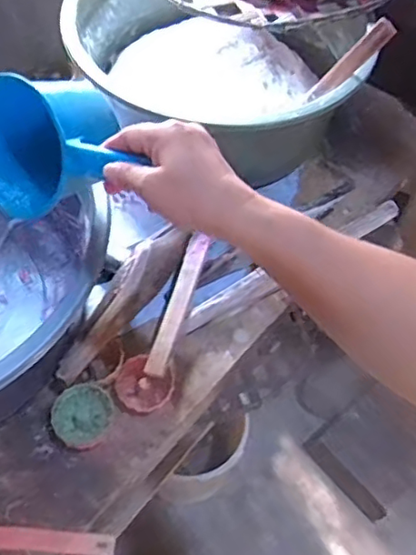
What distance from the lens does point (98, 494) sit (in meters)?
0.606

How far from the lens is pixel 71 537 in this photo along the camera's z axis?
58.4 centimetres

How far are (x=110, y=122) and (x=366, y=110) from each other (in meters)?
0.540

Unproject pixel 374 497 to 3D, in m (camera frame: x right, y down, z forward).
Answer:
(0.336, 0.441, 1.290)

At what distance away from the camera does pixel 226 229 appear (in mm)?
393

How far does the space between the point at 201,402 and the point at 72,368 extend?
149mm

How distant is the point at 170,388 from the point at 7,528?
0.676ft

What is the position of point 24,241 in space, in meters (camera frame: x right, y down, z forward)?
(-0.237, -0.048, 0.763)

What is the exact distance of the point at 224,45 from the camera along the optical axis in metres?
0.902

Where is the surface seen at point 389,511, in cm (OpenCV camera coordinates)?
(36.3, 46.8, 128.5)

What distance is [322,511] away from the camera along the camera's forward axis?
1.341 metres

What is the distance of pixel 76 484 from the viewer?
0.610m

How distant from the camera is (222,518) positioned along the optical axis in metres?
1.313

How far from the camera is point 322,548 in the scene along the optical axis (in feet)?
4.271

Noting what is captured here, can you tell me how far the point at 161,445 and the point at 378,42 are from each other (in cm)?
50.5

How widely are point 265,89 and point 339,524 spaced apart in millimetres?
926

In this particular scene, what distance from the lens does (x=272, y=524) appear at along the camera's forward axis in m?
1.325
